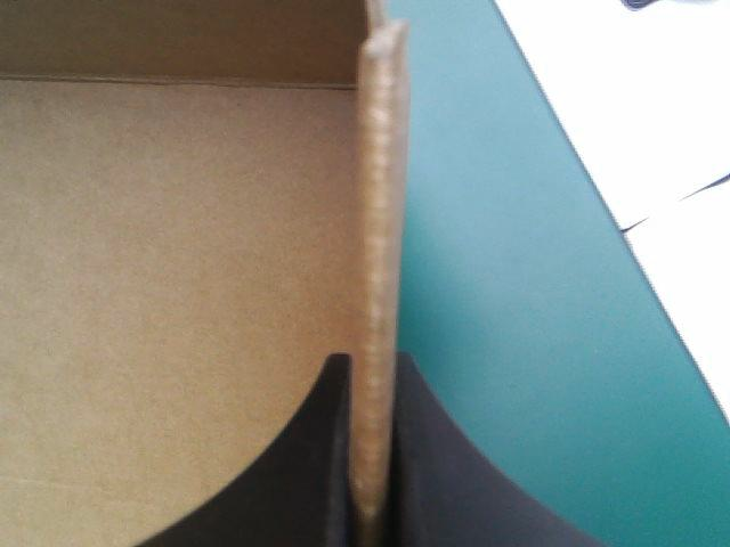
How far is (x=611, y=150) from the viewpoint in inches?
10.44

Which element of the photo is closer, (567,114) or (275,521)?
(275,521)

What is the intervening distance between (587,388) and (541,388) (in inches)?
0.82

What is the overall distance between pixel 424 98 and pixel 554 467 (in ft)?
0.601

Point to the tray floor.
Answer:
(172, 286)

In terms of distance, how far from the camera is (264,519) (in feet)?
0.209

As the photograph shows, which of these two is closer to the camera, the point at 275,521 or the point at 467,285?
the point at 275,521

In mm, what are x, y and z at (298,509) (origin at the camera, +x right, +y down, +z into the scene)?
(-8, 30, 66)

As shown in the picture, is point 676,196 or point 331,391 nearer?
point 331,391

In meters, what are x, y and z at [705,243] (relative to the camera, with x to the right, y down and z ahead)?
(0.156, -0.002, 0.260)

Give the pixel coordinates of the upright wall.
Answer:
[379,228]

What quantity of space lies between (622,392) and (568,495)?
0.174 ft

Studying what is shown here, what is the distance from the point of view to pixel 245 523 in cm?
6.2

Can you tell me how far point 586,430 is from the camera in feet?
0.852

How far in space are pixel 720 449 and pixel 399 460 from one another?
0.792 ft

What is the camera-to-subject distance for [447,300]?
0.881 feet

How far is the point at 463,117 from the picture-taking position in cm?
27.0

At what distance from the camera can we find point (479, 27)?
0.890 ft

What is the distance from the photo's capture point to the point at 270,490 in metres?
0.070
